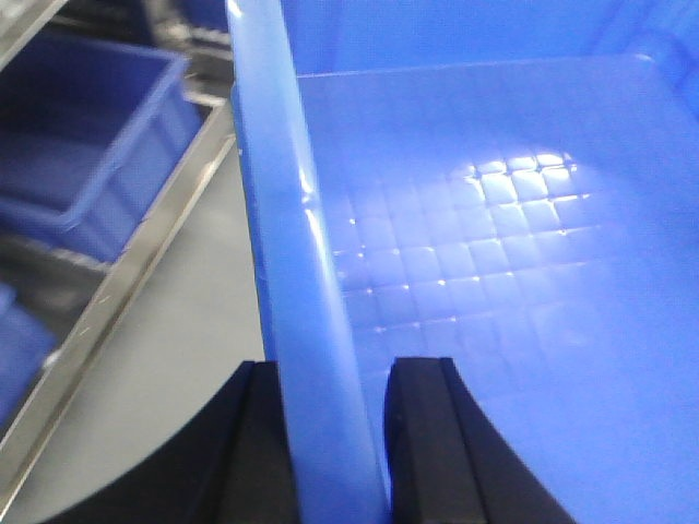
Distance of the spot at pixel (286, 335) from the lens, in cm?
The estimated depth of the spot at pixel (286, 335) from the camera is 10.6 centimeters.
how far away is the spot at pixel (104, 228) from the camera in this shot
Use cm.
Looking through the camera, the spot at pixel (104, 228) is about 87.3 centimeters away.
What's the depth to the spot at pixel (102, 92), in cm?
The spot at pixel (102, 92) sits 113.7 centimeters from the camera.
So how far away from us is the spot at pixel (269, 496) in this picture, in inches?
In camera coordinates, the spot at pixel (269, 496) has a depth of 3.0 inches.
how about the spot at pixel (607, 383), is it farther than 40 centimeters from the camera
No
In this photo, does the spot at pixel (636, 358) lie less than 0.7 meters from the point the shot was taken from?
Yes
